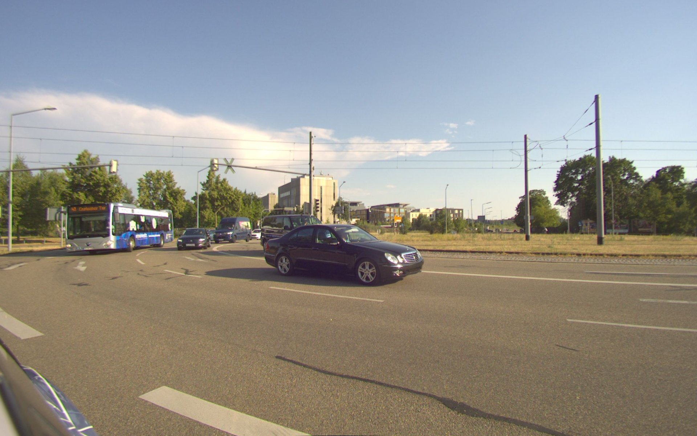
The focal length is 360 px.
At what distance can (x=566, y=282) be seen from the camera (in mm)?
8899

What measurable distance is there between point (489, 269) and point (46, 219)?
45.5m

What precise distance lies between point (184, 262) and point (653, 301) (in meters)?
16.4

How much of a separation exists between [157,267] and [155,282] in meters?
4.65

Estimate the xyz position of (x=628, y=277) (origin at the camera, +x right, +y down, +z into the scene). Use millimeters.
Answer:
(7360, 1530, 9336)

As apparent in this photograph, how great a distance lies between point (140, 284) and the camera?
9.85 meters

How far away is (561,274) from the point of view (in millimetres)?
10467

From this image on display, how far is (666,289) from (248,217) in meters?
77.0

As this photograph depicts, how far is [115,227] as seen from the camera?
2244 cm

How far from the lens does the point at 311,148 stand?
29.0m

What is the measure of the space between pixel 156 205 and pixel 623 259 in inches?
1824

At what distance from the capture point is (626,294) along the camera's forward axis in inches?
290

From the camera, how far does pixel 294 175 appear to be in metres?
28.5

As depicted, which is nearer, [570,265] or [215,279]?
[215,279]

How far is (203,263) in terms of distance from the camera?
15782 millimetres

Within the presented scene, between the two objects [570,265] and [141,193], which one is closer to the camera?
[570,265]

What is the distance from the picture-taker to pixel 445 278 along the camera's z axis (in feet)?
31.9

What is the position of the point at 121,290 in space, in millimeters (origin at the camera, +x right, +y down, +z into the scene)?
(-5357, 1733, 8745)

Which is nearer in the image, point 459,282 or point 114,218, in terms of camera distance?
point 459,282

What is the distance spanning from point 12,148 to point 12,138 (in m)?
0.72

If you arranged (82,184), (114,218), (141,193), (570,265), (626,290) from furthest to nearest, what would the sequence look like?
(141,193), (82,184), (114,218), (570,265), (626,290)

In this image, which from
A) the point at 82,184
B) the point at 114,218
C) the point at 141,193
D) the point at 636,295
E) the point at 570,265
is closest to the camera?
the point at 636,295

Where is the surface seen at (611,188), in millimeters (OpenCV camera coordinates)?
(55157, -5570, 74355)
